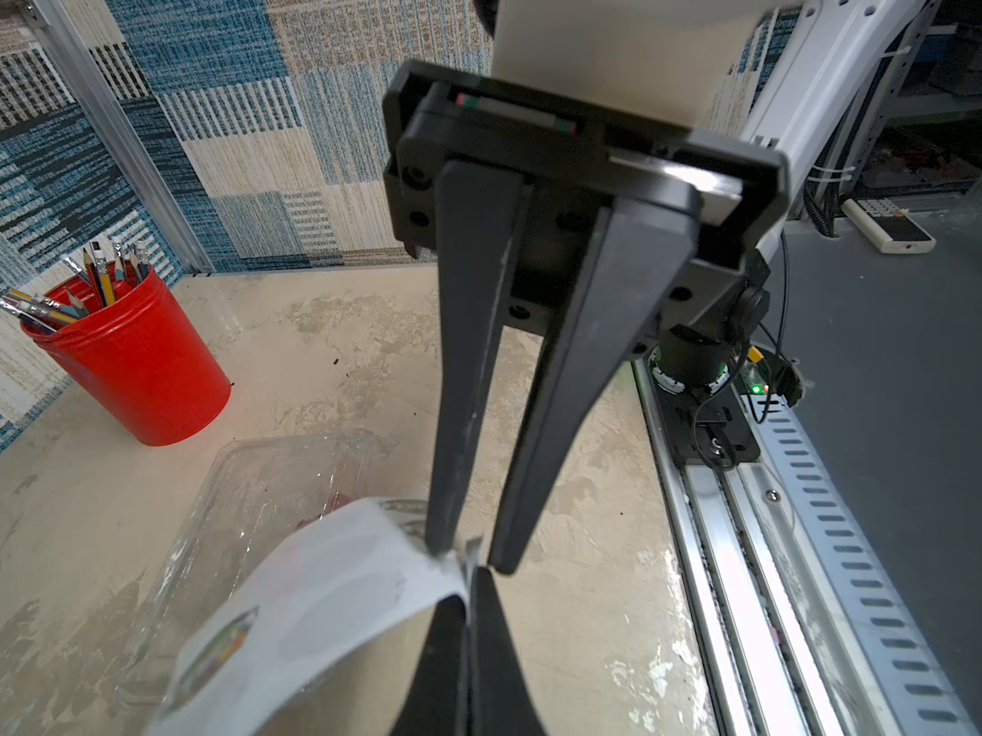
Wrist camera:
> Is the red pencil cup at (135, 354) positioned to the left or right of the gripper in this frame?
Left
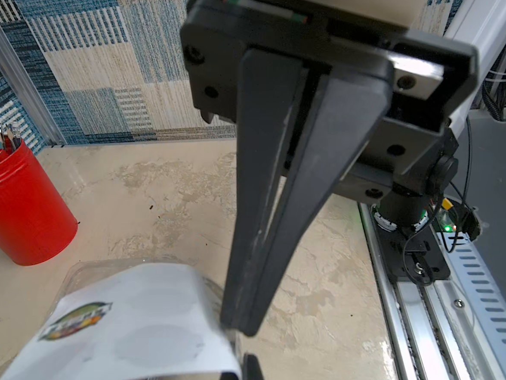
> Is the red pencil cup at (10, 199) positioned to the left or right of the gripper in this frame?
Left
